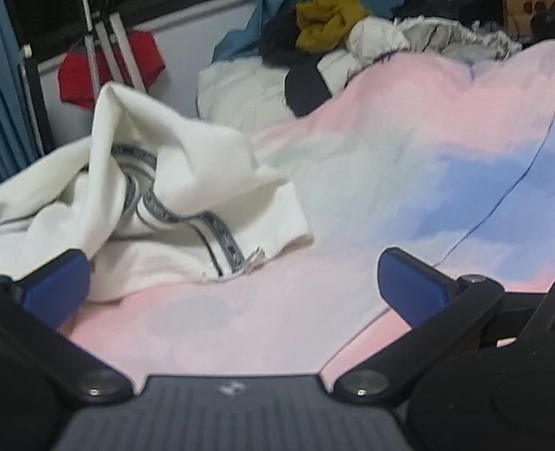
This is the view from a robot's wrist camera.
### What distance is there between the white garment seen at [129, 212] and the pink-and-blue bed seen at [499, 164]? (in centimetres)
approx. 38.5 cm

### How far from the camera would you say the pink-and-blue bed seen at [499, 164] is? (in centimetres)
approx. 44.0 cm

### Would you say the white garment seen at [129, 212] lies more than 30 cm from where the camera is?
yes

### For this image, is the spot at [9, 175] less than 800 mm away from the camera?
no

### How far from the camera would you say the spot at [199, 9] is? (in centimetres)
approx. 158.4 cm

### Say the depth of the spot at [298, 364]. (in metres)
approx. 0.294 m

